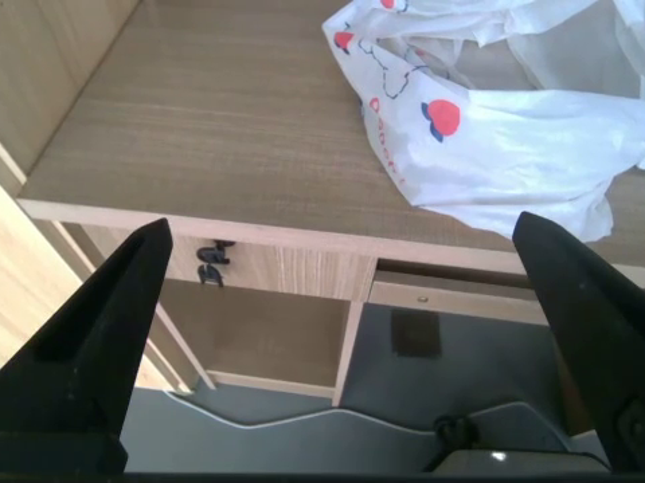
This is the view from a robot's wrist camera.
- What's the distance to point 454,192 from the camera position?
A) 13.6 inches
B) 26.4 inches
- A
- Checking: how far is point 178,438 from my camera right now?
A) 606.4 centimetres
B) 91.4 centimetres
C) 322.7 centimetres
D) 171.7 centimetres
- B
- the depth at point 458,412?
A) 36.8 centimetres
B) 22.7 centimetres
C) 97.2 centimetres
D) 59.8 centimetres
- C
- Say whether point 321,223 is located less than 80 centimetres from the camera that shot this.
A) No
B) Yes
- B
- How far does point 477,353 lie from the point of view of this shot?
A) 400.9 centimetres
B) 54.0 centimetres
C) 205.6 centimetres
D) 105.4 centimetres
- D
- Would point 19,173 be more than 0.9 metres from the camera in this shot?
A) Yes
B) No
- B
